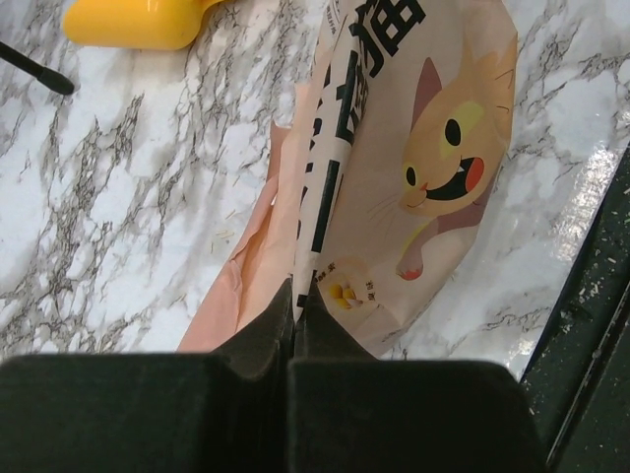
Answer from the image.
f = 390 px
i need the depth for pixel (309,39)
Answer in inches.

12.2 inches.

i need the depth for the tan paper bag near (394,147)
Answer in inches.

5.9 inches.

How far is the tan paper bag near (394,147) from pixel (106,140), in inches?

12.6 inches.

